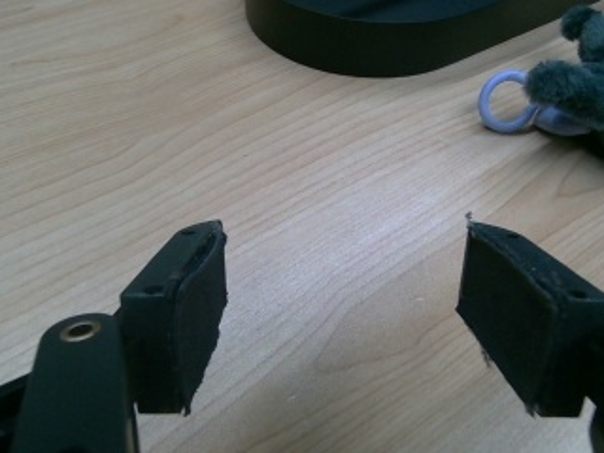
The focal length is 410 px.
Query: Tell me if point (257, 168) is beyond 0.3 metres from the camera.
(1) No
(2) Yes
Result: (1)
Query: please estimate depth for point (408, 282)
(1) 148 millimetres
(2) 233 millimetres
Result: (1)
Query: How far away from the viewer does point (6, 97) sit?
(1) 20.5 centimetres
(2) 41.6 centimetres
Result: (1)
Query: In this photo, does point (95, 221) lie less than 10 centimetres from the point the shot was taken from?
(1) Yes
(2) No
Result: (2)
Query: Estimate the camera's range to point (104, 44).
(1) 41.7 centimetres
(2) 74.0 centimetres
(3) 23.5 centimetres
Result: (3)
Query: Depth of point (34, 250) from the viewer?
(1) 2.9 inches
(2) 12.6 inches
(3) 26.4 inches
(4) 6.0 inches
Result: (4)
